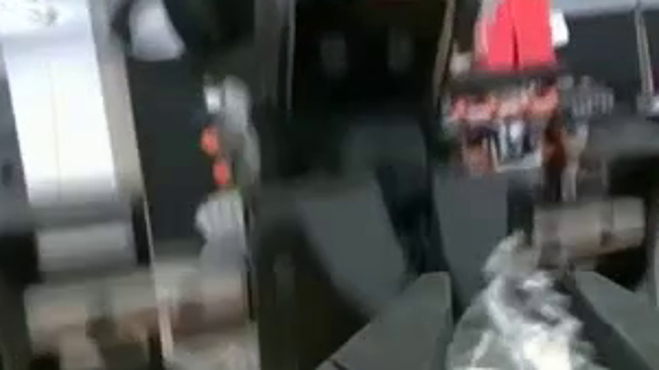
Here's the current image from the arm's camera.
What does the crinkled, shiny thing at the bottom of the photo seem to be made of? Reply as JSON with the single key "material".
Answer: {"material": "clear plastic"}
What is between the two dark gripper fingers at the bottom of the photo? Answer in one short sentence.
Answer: A shiny, crinkled, whitish item is between the gripper fingers.
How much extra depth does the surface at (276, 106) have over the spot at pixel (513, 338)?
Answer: 0.112 metres.
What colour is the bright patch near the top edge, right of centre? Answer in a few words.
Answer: Bright red
